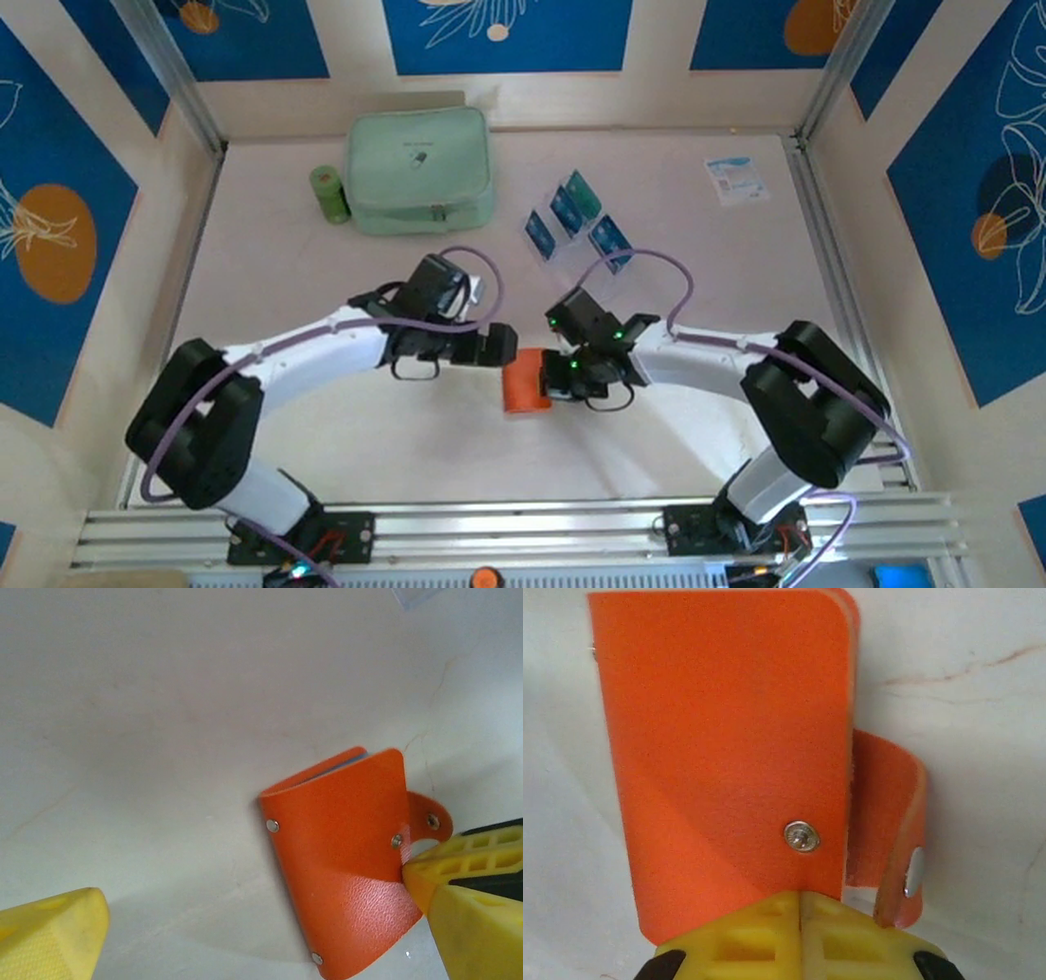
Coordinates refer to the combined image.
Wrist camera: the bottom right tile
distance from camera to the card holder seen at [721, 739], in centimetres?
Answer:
Estimated at 8.3 centimetres.
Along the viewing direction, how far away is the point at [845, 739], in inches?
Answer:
Close to 2.8 inches.
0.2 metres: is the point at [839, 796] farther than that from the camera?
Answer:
No
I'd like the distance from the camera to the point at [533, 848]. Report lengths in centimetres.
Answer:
It's about 17.8 centimetres away.
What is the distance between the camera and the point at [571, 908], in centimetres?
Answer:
I'd estimate 17.8 centimetres.
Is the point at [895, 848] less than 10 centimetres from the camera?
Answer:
Yes
